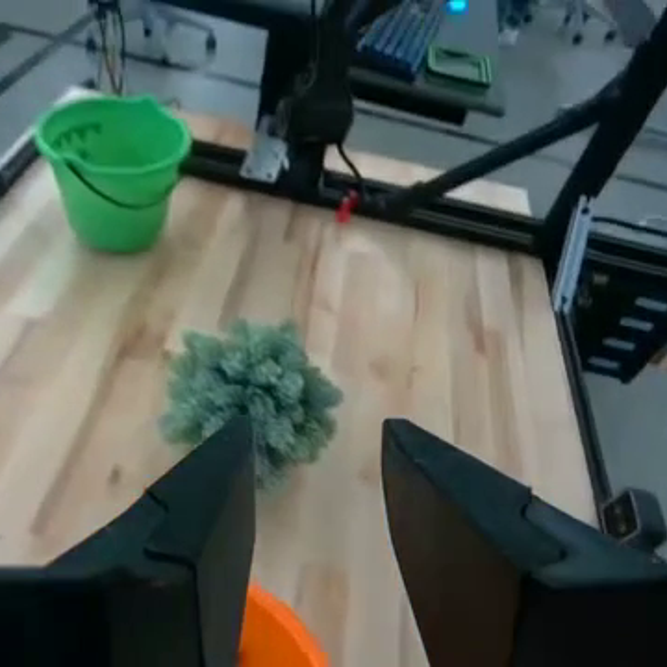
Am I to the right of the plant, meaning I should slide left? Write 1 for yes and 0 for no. 1
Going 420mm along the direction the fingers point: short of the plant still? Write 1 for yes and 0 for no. 0
